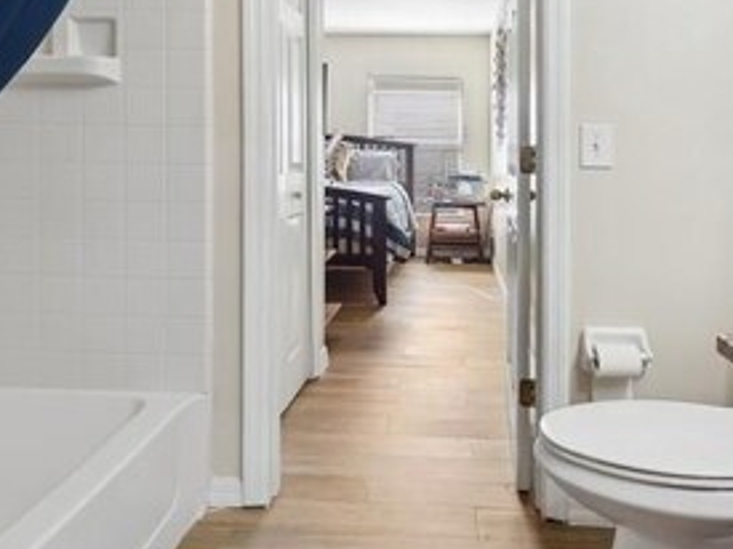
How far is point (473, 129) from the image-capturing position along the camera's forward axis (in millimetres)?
9596

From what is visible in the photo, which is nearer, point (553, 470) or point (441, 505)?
point (553, 470)

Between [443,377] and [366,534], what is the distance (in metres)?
1.93

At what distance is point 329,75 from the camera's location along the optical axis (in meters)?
9.58

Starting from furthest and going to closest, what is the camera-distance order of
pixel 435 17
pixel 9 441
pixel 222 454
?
pixel 435 17 > pixel 222 454 > pixel 9 441

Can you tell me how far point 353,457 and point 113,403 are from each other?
1105 mm

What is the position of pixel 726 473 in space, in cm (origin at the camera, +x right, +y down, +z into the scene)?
(62, 35, 164)

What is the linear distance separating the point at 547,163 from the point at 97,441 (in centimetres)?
131

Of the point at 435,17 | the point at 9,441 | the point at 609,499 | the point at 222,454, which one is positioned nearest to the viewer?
the point at 609,499

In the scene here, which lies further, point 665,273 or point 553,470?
point 665,273

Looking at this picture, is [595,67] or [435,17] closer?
[595,67]

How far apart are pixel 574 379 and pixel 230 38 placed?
1272 mm

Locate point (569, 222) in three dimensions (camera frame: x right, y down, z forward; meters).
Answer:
(0.53, -0.13, 2.50)

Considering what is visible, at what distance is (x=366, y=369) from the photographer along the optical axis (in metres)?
4.52

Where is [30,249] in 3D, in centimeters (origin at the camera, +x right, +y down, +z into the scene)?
(-87, -6, 252)

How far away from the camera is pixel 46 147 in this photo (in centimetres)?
251

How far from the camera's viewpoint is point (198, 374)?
2.51 metres

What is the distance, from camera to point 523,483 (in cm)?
278

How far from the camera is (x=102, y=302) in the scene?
252cm

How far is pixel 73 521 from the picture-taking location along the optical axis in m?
1.48

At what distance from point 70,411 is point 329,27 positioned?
25.5 ft

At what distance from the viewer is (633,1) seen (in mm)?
2478

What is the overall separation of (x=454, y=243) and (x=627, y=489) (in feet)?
23.9
